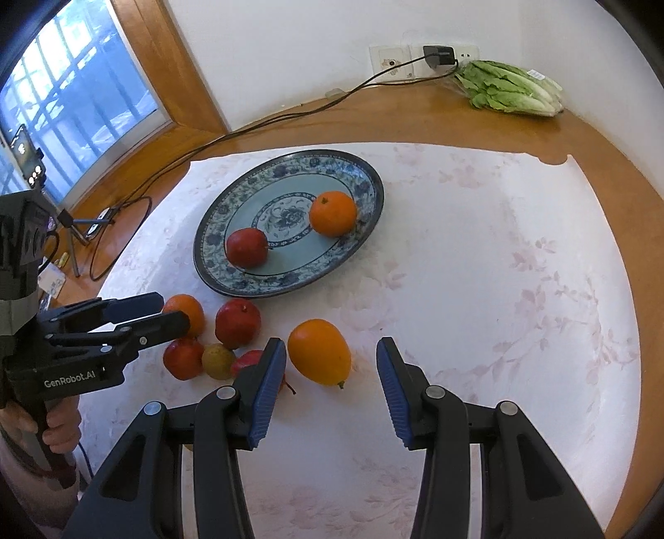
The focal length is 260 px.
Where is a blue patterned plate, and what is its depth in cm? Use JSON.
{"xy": [369, 203], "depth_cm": 19.3}
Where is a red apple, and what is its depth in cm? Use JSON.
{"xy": [247, 248], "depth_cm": 17.6}
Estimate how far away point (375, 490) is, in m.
0.100
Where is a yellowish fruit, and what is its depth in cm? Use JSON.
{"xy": [218, 361], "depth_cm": 14.6}
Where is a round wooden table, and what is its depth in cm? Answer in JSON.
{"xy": [415, 120], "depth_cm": 30.0}
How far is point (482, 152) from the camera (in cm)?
22.3
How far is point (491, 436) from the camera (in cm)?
6.0
